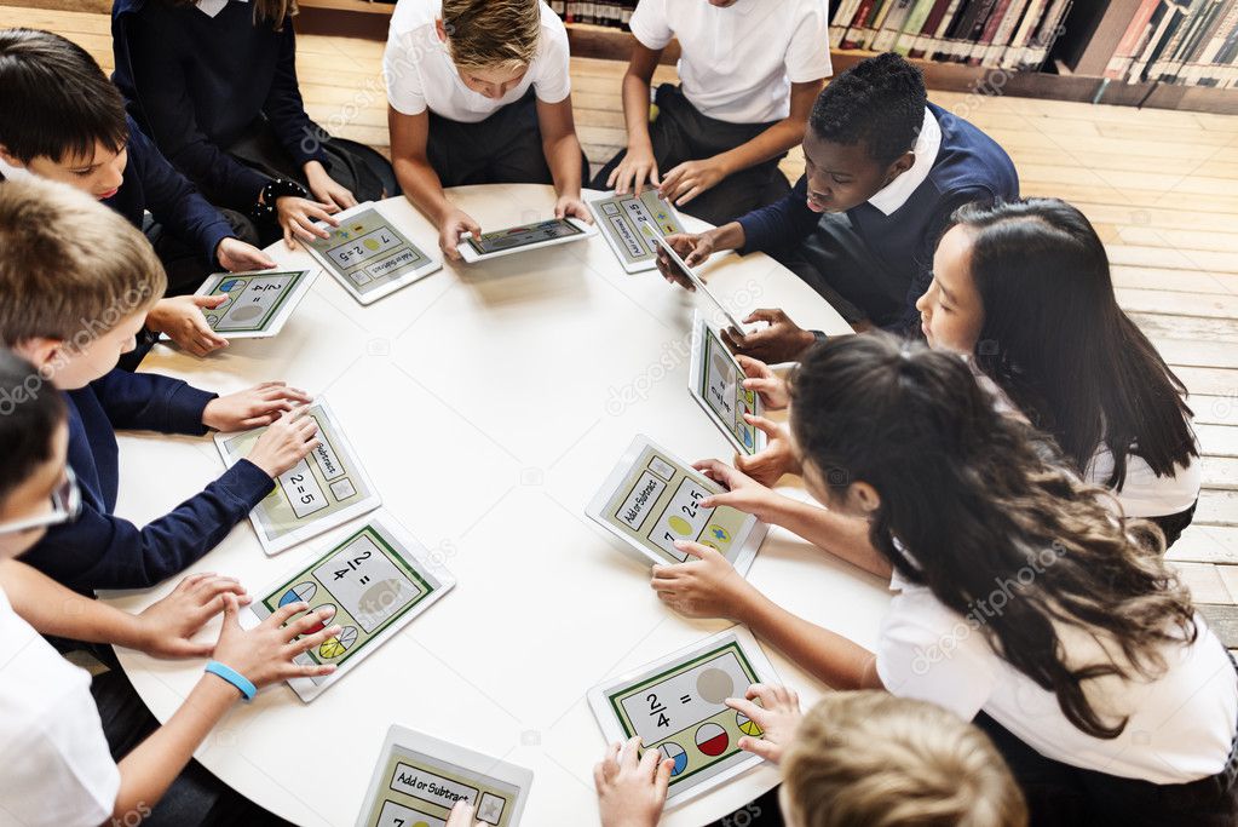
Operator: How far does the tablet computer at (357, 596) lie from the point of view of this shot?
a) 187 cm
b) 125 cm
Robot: b
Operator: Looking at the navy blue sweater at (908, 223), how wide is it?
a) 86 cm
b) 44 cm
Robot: b
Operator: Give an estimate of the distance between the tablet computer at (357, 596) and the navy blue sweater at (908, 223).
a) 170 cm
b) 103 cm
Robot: b
